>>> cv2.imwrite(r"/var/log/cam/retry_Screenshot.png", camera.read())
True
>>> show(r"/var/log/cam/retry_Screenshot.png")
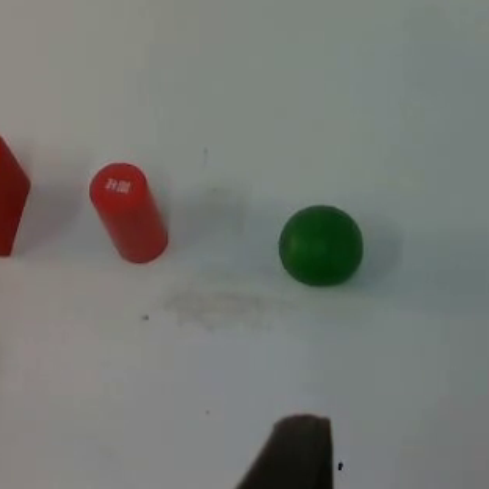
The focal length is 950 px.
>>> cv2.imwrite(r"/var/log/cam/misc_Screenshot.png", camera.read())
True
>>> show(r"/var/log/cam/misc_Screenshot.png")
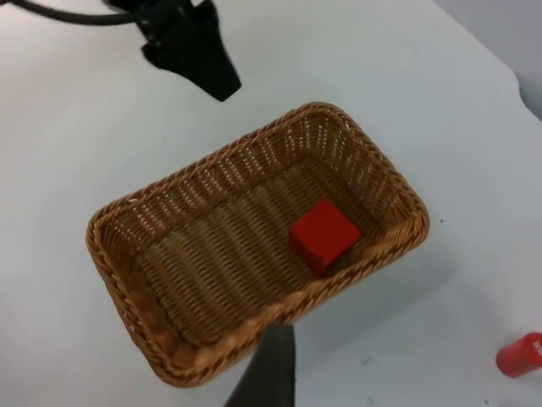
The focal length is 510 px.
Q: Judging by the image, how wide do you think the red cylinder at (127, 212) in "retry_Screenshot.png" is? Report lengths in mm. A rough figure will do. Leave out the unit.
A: 28
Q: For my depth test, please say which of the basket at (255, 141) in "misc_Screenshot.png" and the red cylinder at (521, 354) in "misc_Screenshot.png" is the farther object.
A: basket
